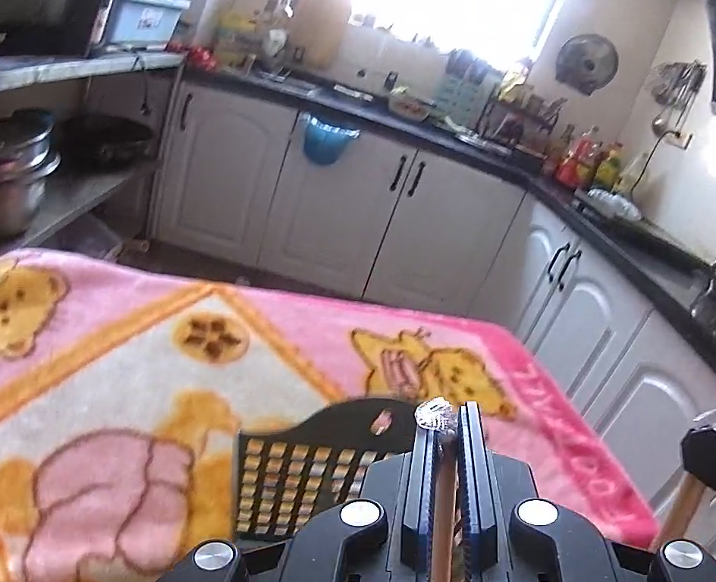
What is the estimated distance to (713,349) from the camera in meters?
0.607

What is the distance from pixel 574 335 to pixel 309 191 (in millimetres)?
953

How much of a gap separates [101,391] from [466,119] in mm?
1867

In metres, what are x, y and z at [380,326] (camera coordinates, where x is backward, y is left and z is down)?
(-0.661, -0.031, 0.050)

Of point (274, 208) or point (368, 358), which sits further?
point (274, 208)

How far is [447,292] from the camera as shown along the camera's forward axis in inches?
67.49

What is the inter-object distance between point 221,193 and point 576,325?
1.196 metres

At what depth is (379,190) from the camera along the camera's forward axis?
5.040 feet

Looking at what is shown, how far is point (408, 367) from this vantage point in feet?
1.949

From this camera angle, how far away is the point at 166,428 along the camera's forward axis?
1.274ft

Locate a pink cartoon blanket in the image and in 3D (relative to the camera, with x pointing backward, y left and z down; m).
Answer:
[84,377], at (-0.402, 0.275, 0.079)

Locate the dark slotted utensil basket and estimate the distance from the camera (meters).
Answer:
(304, 476), 0.284 meters

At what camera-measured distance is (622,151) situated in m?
1.836

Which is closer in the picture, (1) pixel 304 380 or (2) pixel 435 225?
(1) pixel 304 380

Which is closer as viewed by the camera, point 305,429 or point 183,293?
point 305,429

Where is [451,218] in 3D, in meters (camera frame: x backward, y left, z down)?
(-1.580, -0.318, -0.253)

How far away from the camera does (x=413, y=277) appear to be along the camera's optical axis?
5.539ft

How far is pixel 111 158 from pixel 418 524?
1.413 meters

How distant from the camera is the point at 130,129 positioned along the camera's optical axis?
1319 millimetres
